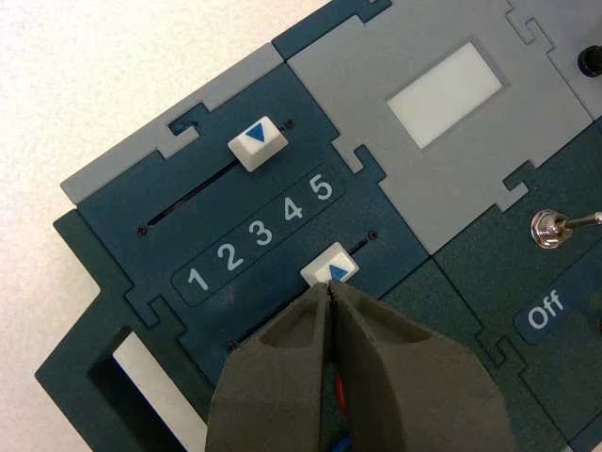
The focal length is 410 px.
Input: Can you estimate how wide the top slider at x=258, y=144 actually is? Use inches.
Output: Approx. 0.7 in
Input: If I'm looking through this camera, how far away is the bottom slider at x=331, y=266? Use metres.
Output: Approx. 0.156 m
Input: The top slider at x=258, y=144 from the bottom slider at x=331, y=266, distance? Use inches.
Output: Approx. 2.1 in
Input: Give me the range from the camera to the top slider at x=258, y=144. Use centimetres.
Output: Approx. 14.6 cm
